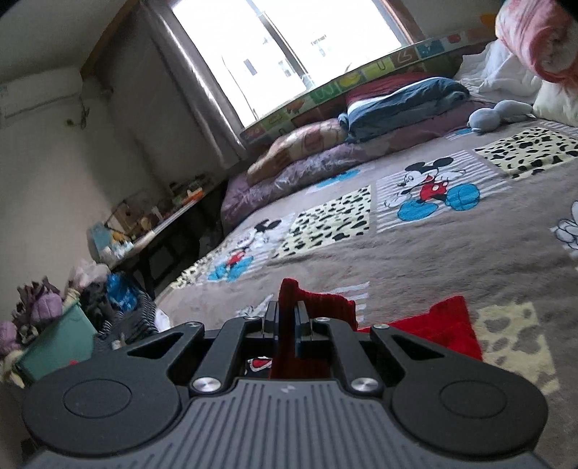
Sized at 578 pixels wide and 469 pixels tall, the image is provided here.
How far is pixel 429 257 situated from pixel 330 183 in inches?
27.44

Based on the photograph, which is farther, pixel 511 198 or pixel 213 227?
pixel 213 227

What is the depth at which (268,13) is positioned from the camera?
1.24 metres

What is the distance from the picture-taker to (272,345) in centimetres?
9.0

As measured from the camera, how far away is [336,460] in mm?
35

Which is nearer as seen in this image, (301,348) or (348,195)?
(301,348)

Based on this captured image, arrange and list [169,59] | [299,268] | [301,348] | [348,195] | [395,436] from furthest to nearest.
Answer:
1. [169,59]
2. [348,195]
3. [299,268]
4. [301,348]
5. [395,436]

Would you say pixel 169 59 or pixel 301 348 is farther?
pixel 169 59

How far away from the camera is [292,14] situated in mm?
1219

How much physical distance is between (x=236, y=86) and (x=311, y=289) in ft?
5.24

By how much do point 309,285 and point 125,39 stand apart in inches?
93.79

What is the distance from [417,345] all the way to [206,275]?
0.85m

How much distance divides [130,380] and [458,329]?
268 millimetres

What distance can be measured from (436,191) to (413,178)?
0.13m

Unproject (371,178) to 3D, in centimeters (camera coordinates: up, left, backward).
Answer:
(20.7, -27.2, -81.4)

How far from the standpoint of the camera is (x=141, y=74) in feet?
5.12

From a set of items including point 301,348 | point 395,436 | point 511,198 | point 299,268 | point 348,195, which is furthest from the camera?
point 348,195

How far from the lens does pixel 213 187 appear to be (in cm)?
178.5

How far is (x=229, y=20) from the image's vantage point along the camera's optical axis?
1300mm

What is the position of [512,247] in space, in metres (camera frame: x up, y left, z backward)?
(-0.005, -0.308, -0.271)

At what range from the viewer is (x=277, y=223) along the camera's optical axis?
0.94 m

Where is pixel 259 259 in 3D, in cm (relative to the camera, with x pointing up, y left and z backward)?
(-4.4, 7.2, -73.8)

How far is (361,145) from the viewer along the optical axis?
3.347 feet
